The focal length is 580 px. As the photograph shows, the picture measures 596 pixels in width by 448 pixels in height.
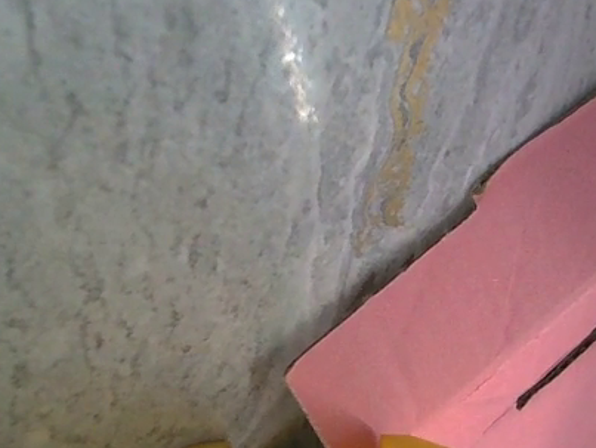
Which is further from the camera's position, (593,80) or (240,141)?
(593,80)

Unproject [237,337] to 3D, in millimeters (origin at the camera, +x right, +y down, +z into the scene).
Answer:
(-8, 15, 78)

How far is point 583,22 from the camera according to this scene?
9.3 cm

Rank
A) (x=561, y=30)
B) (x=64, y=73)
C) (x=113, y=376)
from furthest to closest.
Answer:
(x=561, y=30)
(x=113, y=376)
(x=64, y=73)

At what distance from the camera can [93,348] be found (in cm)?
6.3

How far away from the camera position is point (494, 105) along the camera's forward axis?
0.290 feet

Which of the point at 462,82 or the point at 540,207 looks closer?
the point at 462,82

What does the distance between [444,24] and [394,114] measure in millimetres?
12

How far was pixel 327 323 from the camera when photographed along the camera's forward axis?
0.090m

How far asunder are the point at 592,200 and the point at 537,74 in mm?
27

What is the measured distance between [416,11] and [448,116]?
0.062 feet

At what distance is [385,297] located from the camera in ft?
0.305

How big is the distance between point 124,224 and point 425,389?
59mm

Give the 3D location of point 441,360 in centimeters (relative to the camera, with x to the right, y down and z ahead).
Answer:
(2.4, 2.3, 9.5)

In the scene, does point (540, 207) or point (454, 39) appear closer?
point (454, 39)

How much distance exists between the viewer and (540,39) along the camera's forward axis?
87 mm

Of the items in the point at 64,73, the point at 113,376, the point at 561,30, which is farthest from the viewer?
the point at 561,30

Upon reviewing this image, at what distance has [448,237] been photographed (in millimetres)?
97

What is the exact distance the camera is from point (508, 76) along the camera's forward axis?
0.087m

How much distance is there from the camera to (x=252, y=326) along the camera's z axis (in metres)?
0.079

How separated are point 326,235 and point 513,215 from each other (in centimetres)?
3.9

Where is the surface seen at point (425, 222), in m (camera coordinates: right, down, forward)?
(0.020, 0.000, 0.093)
